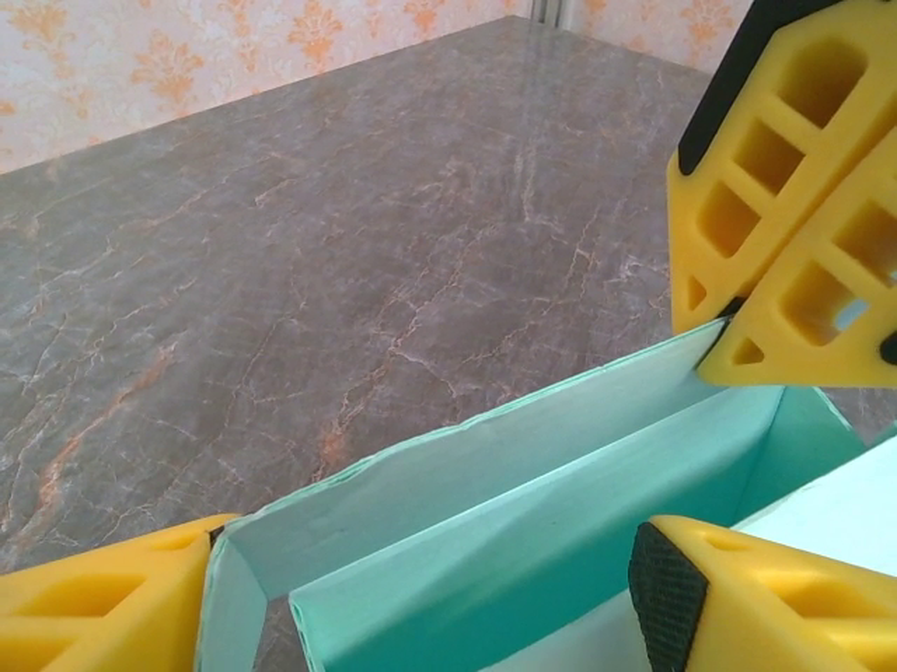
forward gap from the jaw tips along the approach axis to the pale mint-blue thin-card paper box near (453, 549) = 0.010 m
